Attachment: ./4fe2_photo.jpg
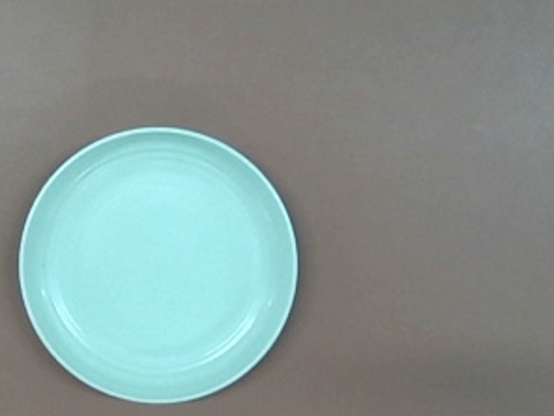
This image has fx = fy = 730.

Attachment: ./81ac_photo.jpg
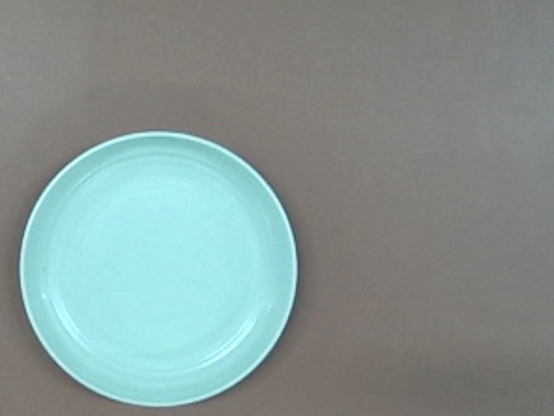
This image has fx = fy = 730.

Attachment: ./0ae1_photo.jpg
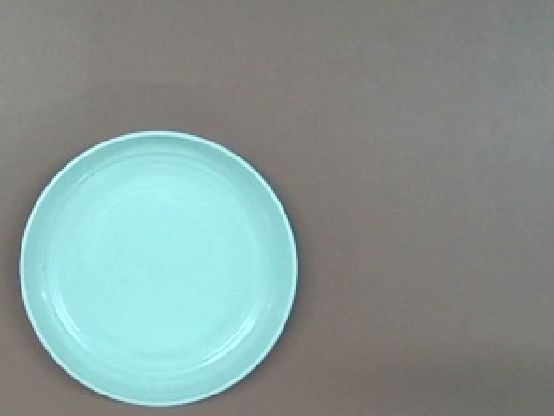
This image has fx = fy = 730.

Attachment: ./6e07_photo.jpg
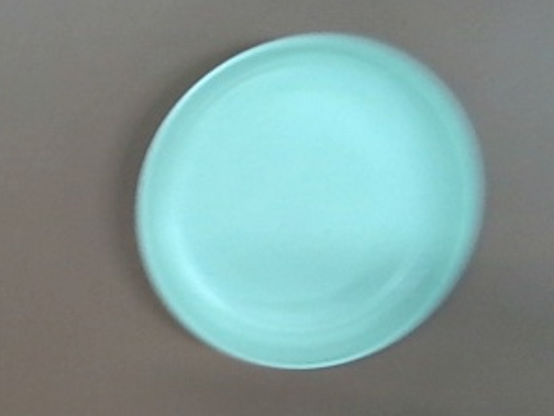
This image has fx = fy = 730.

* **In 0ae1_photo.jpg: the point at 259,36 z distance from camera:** 21 inches.
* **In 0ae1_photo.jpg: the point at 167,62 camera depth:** 21 inches.
